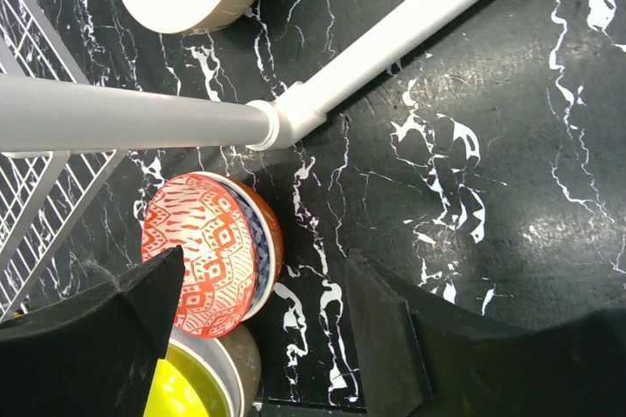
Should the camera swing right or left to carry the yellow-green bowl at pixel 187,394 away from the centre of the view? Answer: right
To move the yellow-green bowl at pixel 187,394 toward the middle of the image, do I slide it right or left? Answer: right
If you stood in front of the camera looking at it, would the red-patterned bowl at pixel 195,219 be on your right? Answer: yes
